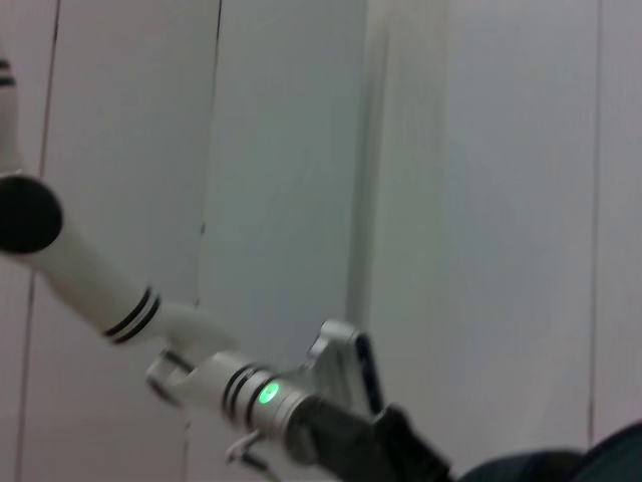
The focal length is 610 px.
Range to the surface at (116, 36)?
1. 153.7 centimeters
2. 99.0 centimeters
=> 1.
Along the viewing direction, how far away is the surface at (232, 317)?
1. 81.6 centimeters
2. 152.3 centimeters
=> 2.
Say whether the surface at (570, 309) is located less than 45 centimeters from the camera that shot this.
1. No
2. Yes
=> 1.
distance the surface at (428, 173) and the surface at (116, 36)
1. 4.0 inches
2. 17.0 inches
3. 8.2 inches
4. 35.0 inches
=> 4.
